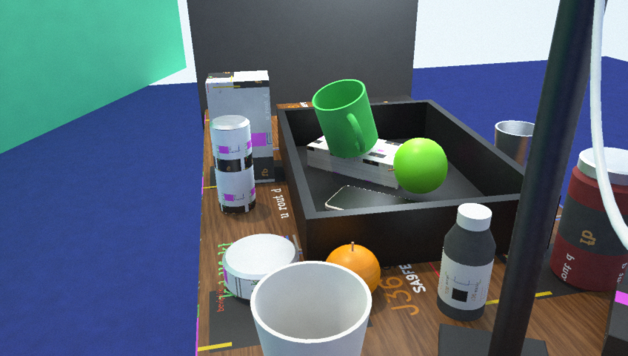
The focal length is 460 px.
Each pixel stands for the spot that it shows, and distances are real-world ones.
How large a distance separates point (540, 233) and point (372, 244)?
244mm

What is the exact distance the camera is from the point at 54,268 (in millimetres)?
1987

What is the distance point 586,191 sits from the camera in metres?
0.46

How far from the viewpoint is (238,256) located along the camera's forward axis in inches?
19.94

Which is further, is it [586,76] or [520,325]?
[520,325]

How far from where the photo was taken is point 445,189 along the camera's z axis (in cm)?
70.9

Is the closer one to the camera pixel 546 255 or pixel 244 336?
pixel 244 336

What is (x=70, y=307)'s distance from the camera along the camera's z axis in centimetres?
176.6

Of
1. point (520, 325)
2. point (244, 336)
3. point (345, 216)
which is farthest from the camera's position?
point (345, 216)

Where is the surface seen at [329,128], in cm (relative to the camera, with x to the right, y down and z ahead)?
(2.3, -7.5, 70.1)

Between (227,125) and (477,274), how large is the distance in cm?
34.9

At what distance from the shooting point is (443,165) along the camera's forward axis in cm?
63.4

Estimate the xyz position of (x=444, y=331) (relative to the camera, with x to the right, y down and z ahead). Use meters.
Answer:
(0.122, 0.142, 0.429)

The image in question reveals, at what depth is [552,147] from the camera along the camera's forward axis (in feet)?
0.90

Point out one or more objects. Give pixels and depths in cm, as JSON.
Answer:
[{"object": "jar", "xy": [589, 227], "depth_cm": 46.6}, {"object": "can", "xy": [255, 261], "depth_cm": 49.7}, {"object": "bottle", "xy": [466, 264], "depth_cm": 43.1}]

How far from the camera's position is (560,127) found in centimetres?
26.7

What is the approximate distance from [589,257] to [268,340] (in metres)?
0.35

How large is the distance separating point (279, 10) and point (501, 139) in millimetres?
599
